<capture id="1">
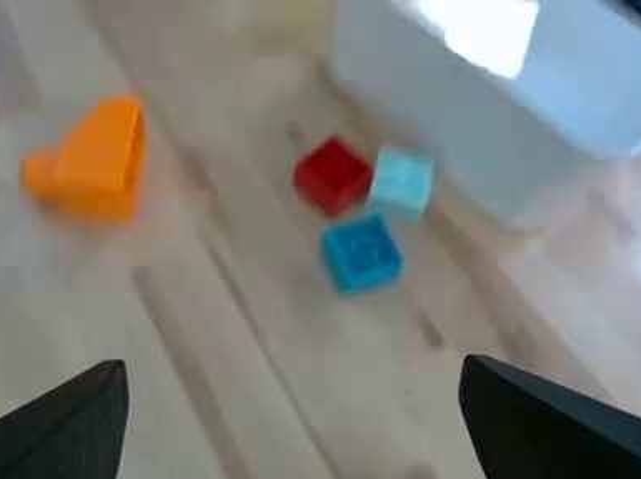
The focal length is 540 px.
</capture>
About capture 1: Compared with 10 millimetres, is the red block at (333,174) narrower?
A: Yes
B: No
B
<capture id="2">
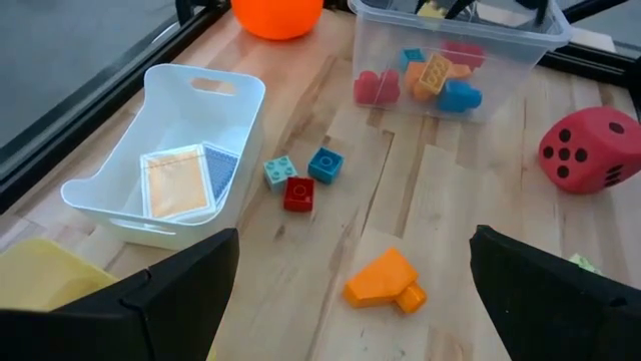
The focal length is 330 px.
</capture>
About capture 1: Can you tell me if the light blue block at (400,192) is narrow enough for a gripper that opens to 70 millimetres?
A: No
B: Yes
B
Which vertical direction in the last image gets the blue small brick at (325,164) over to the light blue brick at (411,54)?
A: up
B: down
A
